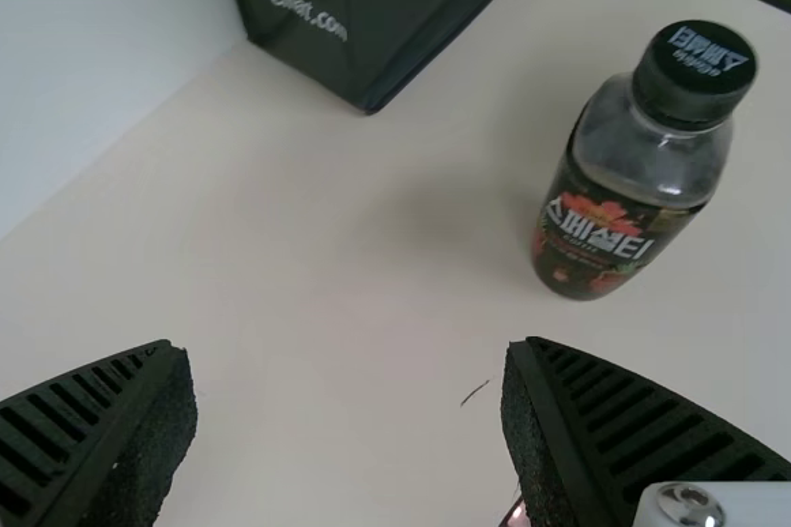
The breadth of the bottle is about 6.5 cm.
In this image, the depth of the bottle is roughly 23.0 cm.
